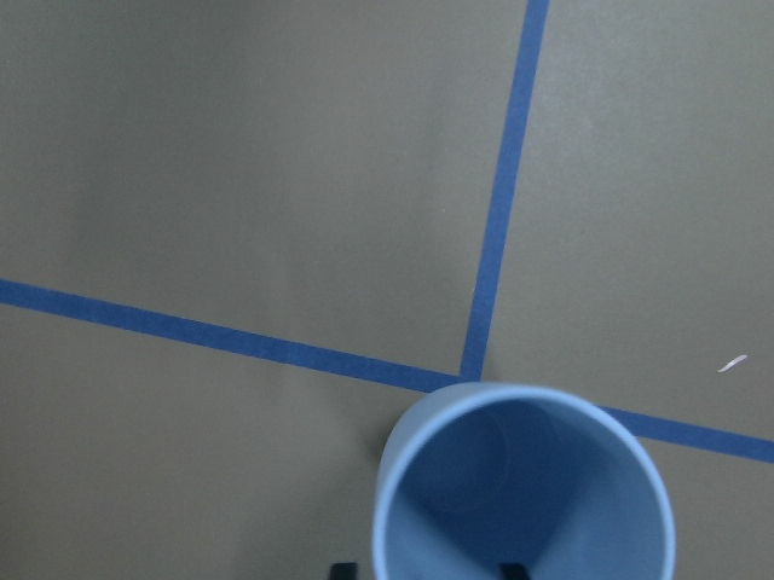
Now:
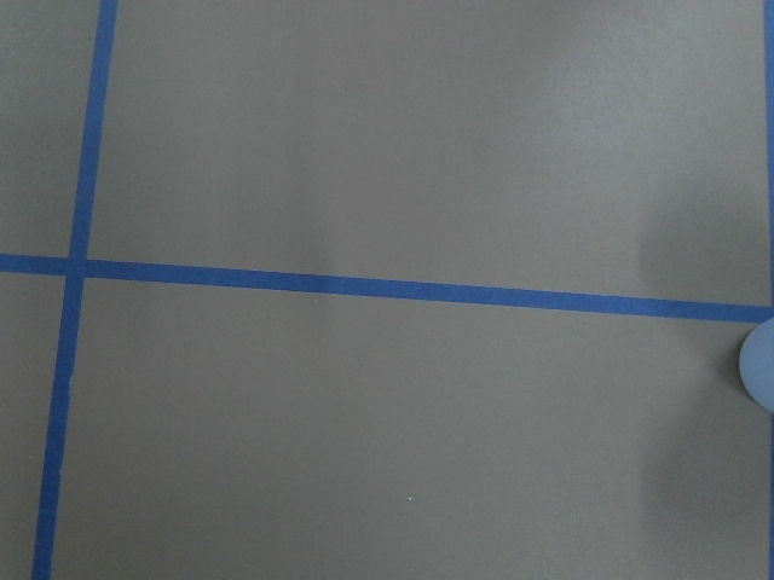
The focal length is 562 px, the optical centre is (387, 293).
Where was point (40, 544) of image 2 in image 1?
out of view
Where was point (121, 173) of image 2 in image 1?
out of view
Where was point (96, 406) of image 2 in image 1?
out of view
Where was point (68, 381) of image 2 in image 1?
out of view
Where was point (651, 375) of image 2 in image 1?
[281, 442]
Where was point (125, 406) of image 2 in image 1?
out of view
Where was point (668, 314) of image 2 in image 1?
[319, 367]
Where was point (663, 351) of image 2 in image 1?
[303, 413]
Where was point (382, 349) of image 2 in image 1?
out of view
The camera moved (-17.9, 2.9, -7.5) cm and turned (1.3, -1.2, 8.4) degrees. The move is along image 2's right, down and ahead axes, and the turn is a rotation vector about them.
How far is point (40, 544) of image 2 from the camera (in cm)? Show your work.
Same point in image 1: out of view, so can't triangulate
Estimated depth ~ 29.9 cm
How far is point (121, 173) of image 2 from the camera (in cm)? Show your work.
Same point in image 1: out of view, so can't triangulate
Estimated depth ~ 31.9 cm
